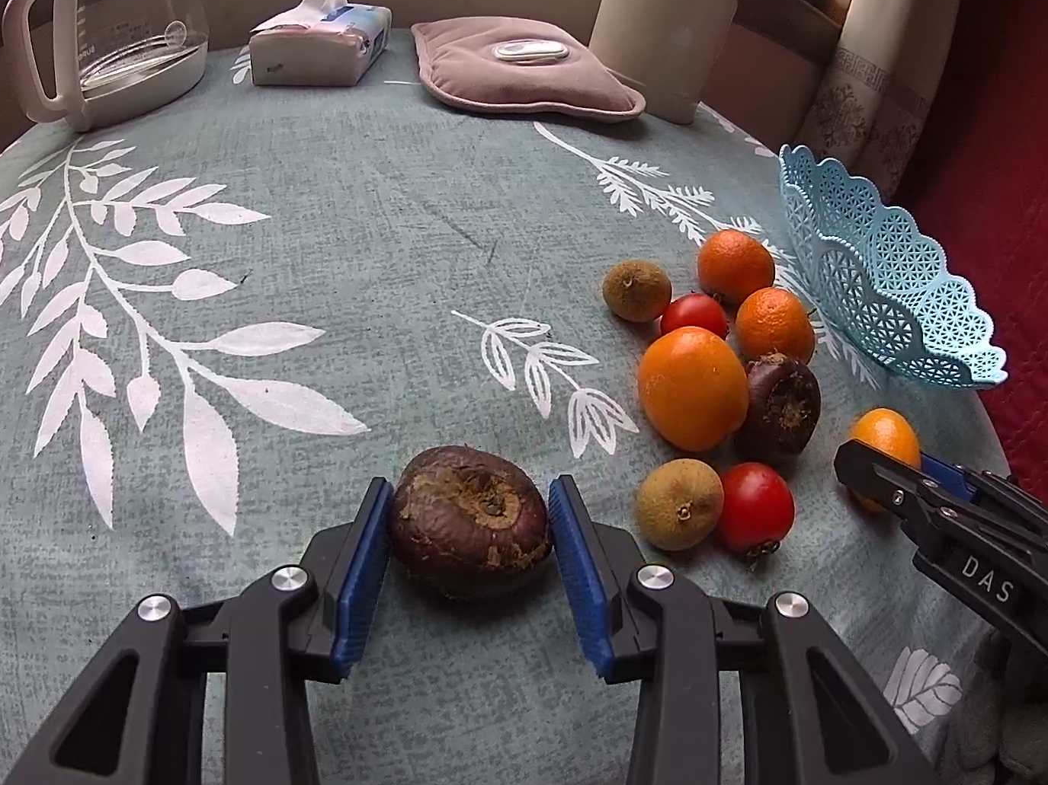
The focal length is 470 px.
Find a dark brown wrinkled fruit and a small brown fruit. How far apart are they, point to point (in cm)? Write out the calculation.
Dark brown wrinkled fruit: pixel (469, 518), depth ~ 10.5 cm
Small brown fruit: pixel (634, 287), depth ~ 17.4 cm
Difference across the image ~ 9.3 cm
Depth difference = 17.4 - 10.5 = 6.9 cm
Distance = sqrt(difference across the image**2 + depth difference**2) = sqrt(9.3**2 + 6.9**2) = 11.6 cm
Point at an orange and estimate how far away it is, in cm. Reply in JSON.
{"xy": [689, 377], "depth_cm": 13.6}
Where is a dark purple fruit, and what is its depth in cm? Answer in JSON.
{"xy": [786, 400], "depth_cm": 14.3}
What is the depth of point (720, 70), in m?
0.618
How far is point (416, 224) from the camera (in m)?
0.206
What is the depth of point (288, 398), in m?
0.143
